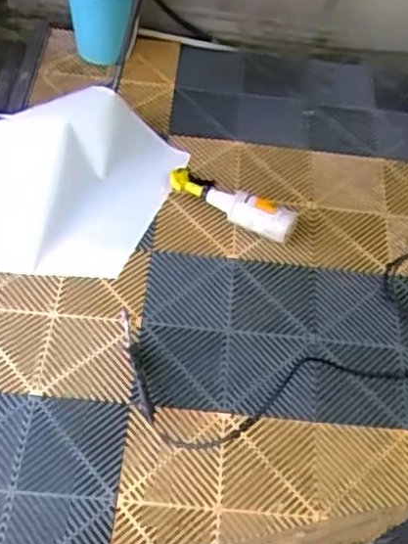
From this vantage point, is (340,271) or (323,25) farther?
(323,25)

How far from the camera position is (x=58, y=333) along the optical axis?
1440 mm

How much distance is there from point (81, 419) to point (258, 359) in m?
0.388

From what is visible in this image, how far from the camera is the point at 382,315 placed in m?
1.456

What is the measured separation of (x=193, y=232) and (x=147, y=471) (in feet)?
1.936

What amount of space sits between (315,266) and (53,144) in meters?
0.723

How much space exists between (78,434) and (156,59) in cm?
123.2

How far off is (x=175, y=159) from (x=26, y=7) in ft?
2.756

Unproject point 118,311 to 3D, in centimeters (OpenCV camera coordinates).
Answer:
(-18.7, 8.7, 145.3)

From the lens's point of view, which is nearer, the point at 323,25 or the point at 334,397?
the point at 334,397

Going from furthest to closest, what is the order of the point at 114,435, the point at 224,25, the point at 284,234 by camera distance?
the point at 224,25
the point at 284,234
the point at 114,435

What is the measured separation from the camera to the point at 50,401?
1348mm

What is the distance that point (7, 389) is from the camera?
1379 mm

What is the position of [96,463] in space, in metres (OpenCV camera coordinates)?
(-0.212, 0.376, 1.295)

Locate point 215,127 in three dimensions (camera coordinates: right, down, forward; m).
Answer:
(0.033, -0.402, 1.851)

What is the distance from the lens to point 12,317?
146.6 cm

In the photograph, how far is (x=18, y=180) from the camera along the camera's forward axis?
1.732 m

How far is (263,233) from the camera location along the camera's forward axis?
1.525 meters

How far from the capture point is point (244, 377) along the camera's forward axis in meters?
1.391

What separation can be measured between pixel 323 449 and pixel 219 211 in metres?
0.594

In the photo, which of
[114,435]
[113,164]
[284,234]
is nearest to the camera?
[114,435]

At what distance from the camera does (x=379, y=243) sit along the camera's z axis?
5.087ft

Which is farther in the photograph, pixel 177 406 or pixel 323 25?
pixel 323 25
